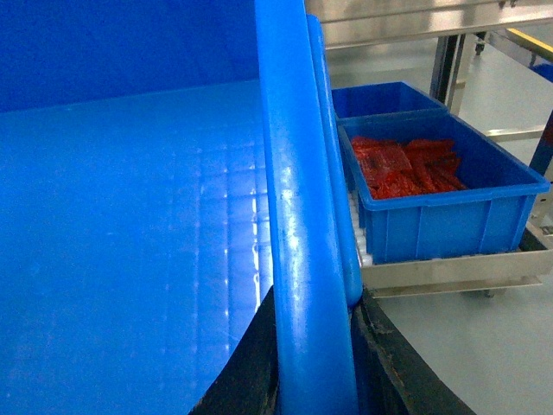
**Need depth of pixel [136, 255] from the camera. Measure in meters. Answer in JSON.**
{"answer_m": 0.256}

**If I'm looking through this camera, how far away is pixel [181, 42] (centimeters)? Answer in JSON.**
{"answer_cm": 26.8}

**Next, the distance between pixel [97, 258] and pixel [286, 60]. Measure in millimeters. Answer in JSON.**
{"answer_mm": 227}

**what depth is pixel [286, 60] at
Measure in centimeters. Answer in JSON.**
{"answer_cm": 9.7}

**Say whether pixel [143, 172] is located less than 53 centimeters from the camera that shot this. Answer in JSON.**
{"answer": true}

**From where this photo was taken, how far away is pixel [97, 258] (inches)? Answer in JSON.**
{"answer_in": 10.2}

